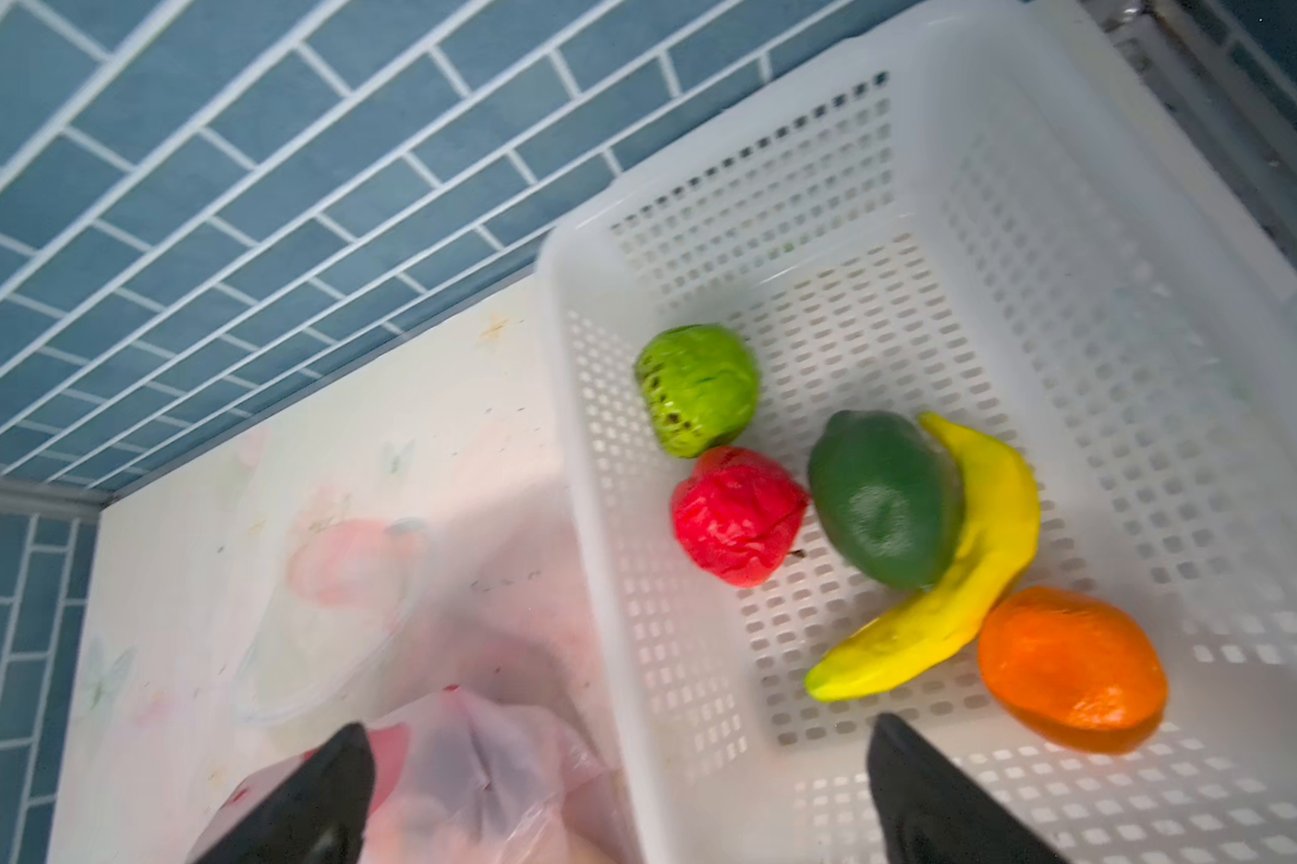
Of the bumpy light green fruit seen at 698,389 and the dark green fruit seen at 885,499, which sits deeper in the scene?
[A] the dark green fruit
[B] the bumpy light green fruit
[B]
Not the length, the width: how wide is the red strawberry?
[A] 29 millimetres
[B] 42 millimetres
[C] 19 millimetres
[D] 63 millimetres
[D]
Between the orange and the banana, what's closest to the camera?
[A] the orange
[B] the banana
[A]
From the camera, how far is the red strawberry?
[A] 121 millimetres
[B] 265 millimetres
[B]
